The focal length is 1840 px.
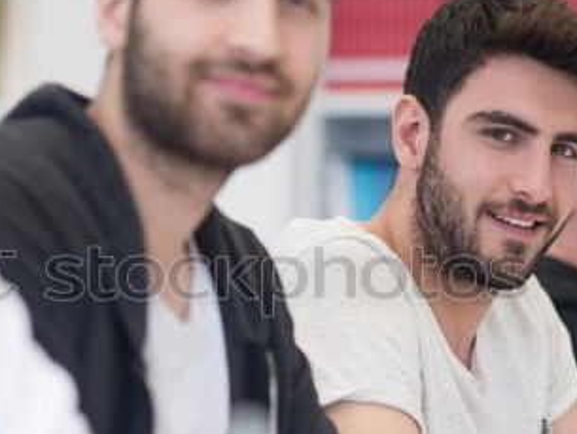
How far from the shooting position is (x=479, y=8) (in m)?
2.14

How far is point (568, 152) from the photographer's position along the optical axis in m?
2.17

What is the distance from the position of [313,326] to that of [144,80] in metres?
0.58

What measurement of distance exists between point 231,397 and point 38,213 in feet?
0.82

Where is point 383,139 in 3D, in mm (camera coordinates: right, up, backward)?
(202, 166, -3963)

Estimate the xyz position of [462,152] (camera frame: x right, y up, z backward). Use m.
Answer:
(0.20, 0.07, -2.14)

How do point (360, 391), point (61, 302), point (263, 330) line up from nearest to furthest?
point (61, 302) < point (263, 330) < point (360, 391)

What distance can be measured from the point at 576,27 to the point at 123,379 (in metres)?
0.92

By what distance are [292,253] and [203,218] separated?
0.49 m

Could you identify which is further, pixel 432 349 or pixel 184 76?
pixel 432 349

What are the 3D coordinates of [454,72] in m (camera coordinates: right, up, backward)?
(0.19, 0.17, -2.15)

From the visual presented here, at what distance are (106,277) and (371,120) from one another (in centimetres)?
262

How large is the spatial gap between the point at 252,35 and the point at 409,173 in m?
0.87

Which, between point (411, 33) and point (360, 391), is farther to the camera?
point (411, 33)

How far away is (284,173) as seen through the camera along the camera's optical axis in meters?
3.68

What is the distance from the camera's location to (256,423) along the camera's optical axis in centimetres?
136

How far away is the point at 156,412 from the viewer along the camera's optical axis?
139 centimetres

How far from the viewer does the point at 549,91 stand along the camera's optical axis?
2125 mm

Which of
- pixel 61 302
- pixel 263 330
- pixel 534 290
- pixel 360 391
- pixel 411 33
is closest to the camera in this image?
pixel 61 302

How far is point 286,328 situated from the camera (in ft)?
5.52

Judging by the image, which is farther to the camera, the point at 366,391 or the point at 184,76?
the point at 366,391

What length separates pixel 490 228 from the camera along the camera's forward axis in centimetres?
211

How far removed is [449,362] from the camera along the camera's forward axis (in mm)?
2020
